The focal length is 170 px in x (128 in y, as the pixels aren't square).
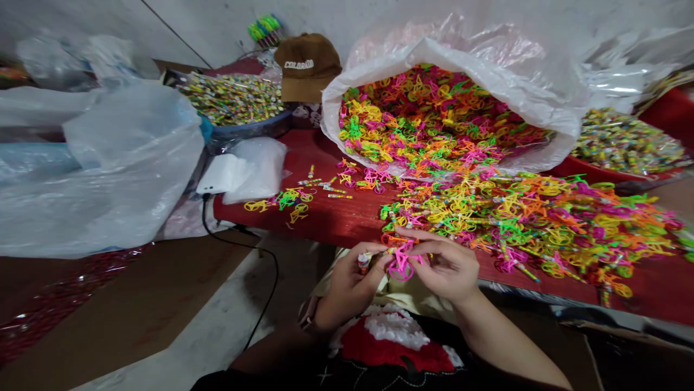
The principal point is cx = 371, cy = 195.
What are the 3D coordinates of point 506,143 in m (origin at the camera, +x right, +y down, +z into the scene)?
(0.394, -0.200, 0.496)

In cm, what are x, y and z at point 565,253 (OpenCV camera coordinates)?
(42.3, 16.8, 37.1)

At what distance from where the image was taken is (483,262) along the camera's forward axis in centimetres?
37.8

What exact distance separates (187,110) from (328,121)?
317 millimetres

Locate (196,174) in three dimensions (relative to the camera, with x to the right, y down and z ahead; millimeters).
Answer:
(-428, -66, 414)

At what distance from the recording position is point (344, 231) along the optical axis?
1.311 ft

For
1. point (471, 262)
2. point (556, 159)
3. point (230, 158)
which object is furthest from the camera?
point (230, 158)

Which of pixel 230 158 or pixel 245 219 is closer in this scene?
pixel 245 219

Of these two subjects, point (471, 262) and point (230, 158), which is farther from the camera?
point (230, 158)

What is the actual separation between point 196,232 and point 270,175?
0.240m

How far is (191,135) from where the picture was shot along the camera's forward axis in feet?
1.176

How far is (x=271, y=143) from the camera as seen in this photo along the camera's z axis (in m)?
0.501

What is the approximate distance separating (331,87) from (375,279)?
47.8cm

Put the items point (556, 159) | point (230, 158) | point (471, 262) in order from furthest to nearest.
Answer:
point (230, 158), point (556, 159), point (471, 262)

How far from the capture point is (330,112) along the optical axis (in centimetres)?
41.4

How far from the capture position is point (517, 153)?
1.606 feet

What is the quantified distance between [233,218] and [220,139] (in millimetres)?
330

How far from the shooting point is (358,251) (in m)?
0.230

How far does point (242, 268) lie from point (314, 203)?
811 millimetres

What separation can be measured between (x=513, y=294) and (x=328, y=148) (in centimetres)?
122.7

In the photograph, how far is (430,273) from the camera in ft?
0.693

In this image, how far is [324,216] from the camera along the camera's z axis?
41.4 cm
